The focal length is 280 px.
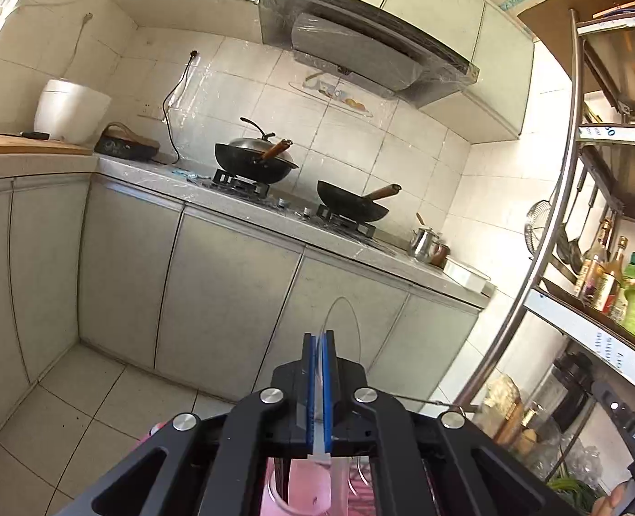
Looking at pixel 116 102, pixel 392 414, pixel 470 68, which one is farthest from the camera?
pixel 116 102

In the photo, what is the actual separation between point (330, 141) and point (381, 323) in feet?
2.944

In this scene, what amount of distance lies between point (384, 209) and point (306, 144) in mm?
530

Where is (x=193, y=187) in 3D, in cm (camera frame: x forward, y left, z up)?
(75.0, 36.2, 20.7)

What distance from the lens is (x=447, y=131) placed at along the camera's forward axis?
4.468 feet

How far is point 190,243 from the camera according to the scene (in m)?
0.800

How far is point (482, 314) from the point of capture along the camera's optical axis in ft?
3.314

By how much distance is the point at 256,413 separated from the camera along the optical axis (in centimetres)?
6.9

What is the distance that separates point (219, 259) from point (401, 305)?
63.0 cm

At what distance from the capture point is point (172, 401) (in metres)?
0.866

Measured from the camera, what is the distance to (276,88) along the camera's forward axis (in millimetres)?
1201

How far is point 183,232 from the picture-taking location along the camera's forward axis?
787 mm

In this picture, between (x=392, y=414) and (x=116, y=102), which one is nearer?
(x=392, y=414)

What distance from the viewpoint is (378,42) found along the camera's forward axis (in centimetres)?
86.1

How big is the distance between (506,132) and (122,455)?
1.984m

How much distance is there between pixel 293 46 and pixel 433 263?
124.2cm

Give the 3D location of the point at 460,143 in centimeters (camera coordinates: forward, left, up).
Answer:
(138.8, -82.9, 67.4)

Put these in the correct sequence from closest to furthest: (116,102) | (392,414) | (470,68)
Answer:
(392,414) → (470,68) → (116,102)

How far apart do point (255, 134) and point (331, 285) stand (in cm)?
84.7

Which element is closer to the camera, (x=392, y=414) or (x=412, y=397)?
(x=392, y=414)

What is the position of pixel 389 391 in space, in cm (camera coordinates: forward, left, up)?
(105.9, -30.4, -55.8)

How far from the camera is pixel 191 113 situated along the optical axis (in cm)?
117.1
